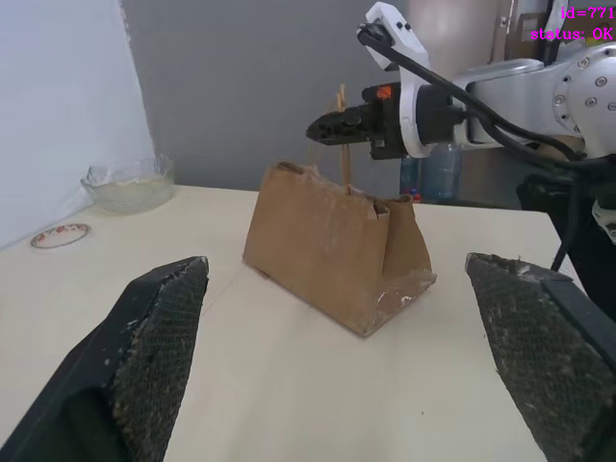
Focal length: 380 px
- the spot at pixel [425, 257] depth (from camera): 0.37 m
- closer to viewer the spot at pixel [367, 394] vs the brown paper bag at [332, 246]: the spot at pixel [367, 394]
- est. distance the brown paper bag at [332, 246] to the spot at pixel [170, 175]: 0.51 m
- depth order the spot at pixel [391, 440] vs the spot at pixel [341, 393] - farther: the spot at pixel [341, 393]
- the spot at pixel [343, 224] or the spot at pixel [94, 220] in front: the spot at pixel [343, 224]
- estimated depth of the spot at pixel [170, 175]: 0.76 m
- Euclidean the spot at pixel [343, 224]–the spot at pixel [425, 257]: 0.09 m
